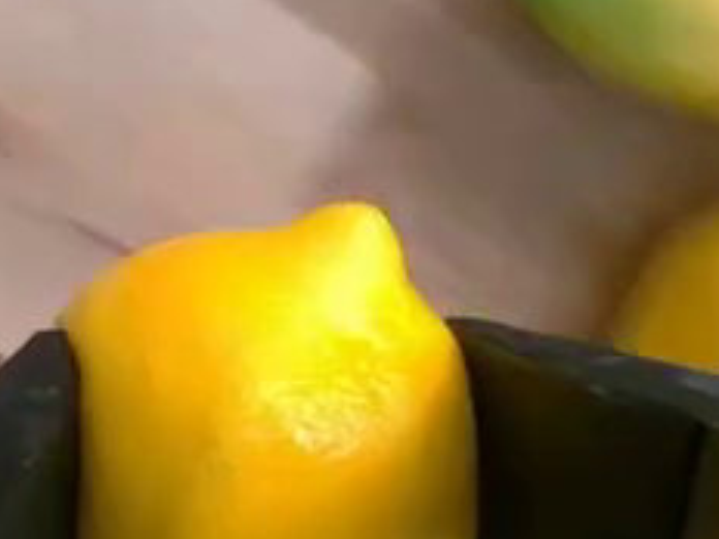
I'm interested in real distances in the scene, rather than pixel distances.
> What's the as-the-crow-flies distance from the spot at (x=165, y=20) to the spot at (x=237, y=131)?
2.6 centimetres
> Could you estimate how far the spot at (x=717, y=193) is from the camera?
21.4 centimetres
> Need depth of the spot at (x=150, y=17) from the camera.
18.5 centimetres
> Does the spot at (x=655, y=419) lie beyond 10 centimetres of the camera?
No
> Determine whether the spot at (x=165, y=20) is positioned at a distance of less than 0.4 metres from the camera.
Yes
